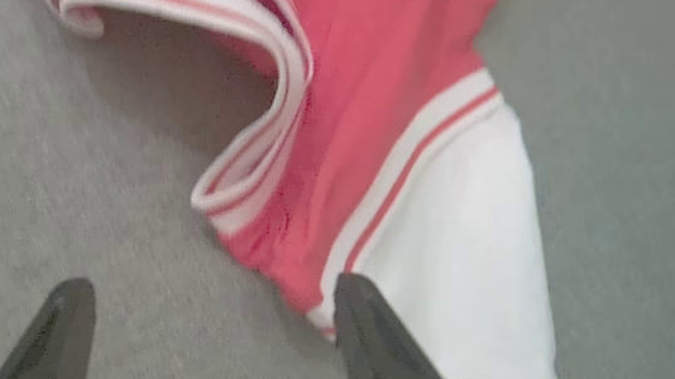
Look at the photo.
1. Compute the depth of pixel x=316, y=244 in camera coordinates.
Maybe 19.9 centimetres.
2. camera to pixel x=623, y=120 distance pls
Approximately 38.9 centimetres.
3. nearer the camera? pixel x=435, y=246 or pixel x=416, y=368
Going with pixel x=416, y=368.
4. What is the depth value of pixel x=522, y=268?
Depth: 24.6 centimetres.
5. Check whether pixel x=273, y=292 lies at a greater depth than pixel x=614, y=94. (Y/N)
N
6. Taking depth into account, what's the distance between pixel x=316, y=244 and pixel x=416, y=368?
Just about 11.7 centimetres.
